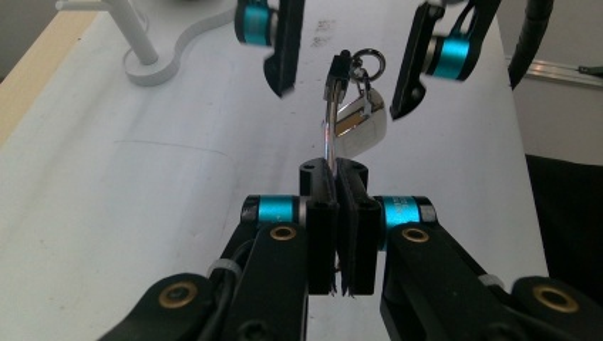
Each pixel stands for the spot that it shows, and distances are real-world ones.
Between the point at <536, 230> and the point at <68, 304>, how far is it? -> Around 0.382 metres
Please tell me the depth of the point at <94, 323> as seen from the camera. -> Around 0.232 metres
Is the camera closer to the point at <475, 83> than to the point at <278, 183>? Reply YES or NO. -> NO
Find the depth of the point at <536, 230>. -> Around 0.256 metres
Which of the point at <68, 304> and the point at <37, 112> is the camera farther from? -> The point at <37, 112>
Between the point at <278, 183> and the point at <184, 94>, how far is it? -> Around 0.150 metres
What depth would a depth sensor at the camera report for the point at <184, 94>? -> Around 0.331 metres
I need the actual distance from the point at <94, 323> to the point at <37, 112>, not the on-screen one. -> Around 0.233 metres
